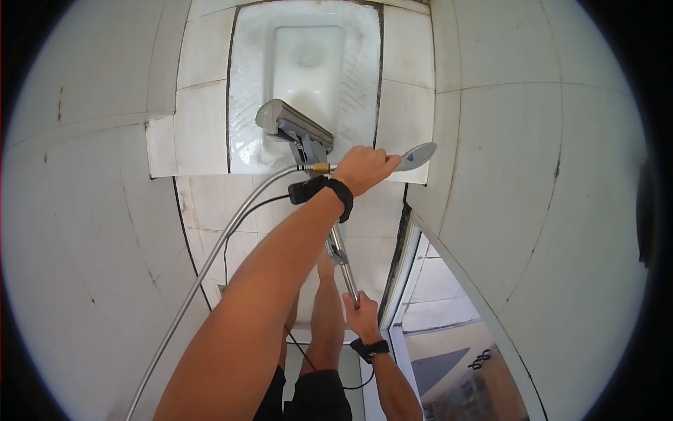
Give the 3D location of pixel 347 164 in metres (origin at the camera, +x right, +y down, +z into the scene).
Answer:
(0.034, -0.078, 0.333)

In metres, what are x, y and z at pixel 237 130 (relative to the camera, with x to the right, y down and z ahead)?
(-0.252, -0.241, 0.549)

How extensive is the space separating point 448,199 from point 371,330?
368 mm

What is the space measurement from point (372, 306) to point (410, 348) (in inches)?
42.94

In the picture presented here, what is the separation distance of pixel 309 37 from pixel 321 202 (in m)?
0.674

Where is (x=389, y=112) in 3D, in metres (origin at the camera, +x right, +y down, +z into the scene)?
(0.177, -0.281, 0.532)

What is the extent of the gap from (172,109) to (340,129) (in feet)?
1.759

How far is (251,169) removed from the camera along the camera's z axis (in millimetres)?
601

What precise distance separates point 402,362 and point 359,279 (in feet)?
1.576

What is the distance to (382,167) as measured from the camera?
1.108 feet

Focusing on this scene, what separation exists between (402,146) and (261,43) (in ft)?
1.651

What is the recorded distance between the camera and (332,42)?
60.4 centimetres

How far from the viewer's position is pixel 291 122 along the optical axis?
363mm

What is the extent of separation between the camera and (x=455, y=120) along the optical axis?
1.390ft

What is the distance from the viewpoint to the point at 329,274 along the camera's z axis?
74.8 centimetres

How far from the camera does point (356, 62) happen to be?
1.559ft

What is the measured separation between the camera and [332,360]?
1.486 ft

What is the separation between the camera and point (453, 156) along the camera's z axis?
454 mm
